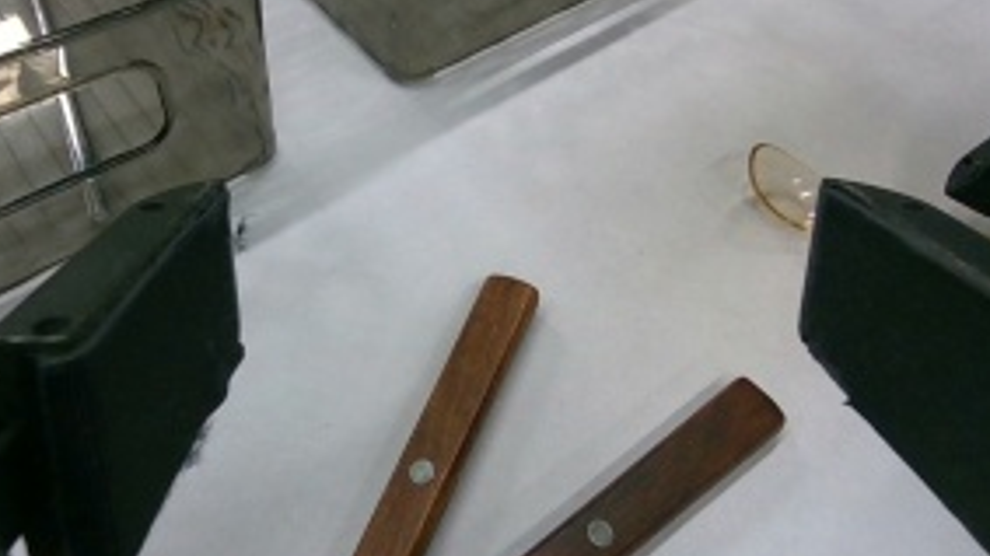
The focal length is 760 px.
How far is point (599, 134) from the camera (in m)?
0.270
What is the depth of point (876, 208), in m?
0.082
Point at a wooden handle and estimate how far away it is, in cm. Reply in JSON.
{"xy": [428, 470], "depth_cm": 17.9}
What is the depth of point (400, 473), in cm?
17.9
